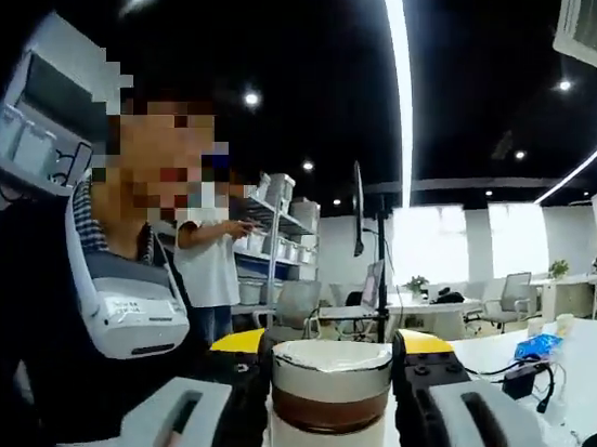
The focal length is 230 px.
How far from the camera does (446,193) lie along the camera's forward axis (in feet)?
13.385

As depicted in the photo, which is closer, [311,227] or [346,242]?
[311,227]

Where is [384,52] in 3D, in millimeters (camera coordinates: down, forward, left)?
(-1646, 1608, -743)

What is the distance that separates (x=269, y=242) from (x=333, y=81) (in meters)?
1.879

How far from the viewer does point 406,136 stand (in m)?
2.315

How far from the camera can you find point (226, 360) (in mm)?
77

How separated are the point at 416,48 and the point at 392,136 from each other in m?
1.430

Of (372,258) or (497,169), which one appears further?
(372,258)

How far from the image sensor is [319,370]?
74 millimetres

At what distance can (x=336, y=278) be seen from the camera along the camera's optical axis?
451.3cm

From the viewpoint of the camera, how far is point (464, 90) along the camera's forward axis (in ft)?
5.579

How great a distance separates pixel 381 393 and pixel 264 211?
94.38 inches

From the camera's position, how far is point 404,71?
4.895 feet

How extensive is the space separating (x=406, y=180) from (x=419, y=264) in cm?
178.9

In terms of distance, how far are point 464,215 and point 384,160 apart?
228.1 centimetres

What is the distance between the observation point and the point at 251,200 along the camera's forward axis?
218.0 cm

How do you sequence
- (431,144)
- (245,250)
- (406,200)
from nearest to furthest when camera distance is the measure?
(245,250) < (431,144) < (406,200)

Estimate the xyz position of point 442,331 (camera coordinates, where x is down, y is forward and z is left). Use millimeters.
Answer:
(1299, 2104, -1684)

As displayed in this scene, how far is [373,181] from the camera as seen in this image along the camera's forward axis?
3949 mm

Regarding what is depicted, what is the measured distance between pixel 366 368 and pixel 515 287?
9.940ft

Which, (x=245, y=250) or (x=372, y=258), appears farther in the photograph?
(x=372, y=258)

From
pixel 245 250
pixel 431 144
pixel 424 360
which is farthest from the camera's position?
pixel 431 144

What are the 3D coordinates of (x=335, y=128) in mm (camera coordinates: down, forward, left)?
(-1267, 2817, -460)
